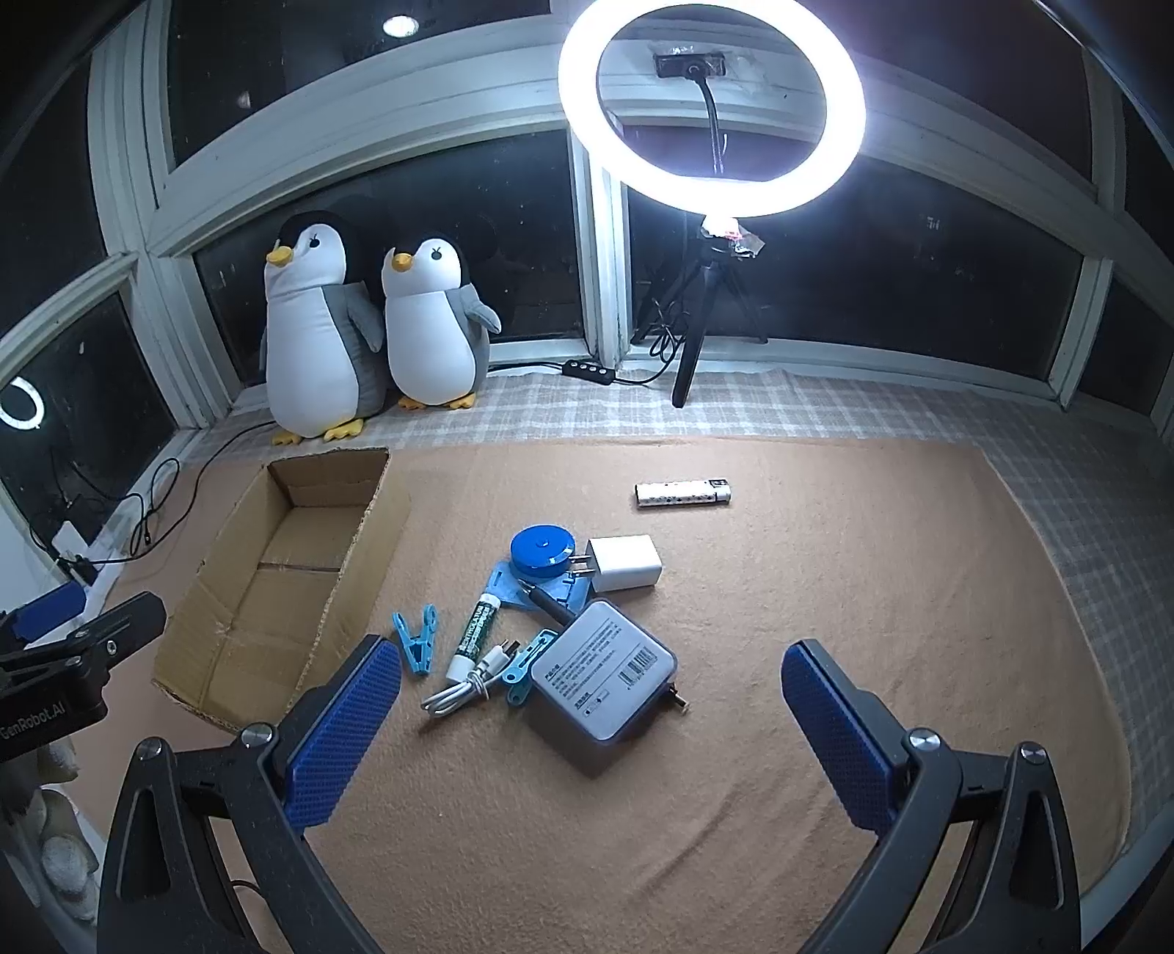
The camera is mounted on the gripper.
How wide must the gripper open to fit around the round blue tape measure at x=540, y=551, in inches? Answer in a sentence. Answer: The span of the round blue tape measure at x=540, y=551 from edge to edge is 1.9 inches.
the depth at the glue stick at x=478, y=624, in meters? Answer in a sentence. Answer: The glue stick at x=478, y=624 is at a depth of 0.297 meters.
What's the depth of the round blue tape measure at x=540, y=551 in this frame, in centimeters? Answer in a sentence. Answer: The camera is separated from the round blue tape measure at x=540, y=551 by 33.7 centimeters.
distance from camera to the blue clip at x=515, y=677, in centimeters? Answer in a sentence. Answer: From the viewpoint of this photo, the blue clip at x=515, y=677 is 25.5 centimeters away.
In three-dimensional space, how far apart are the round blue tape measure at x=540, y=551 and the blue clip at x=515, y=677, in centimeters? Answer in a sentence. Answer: From the round blue tape measure at x=540, y=551 to the blue clip at x=515, y=677 it is 10.7 centimeters.
